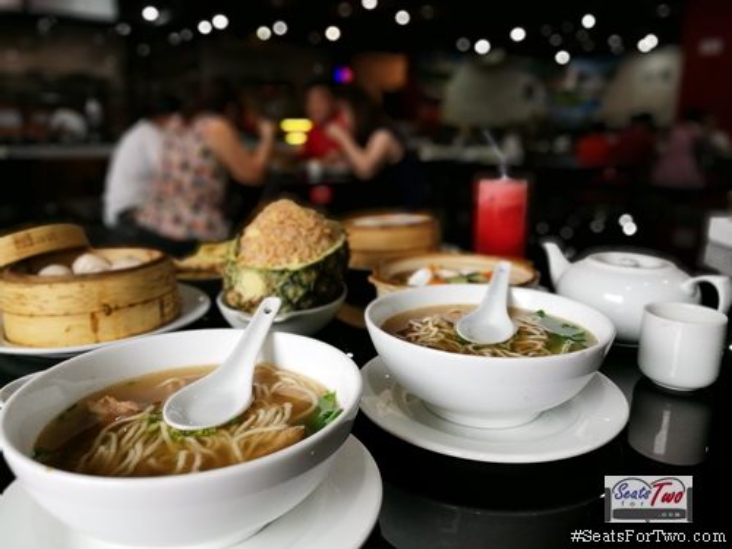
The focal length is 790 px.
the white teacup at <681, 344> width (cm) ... 7
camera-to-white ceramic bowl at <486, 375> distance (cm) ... 48
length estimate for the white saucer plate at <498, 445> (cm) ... 17
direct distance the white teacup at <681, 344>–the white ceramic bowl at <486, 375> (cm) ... 19
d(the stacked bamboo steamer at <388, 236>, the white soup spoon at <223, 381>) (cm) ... 44
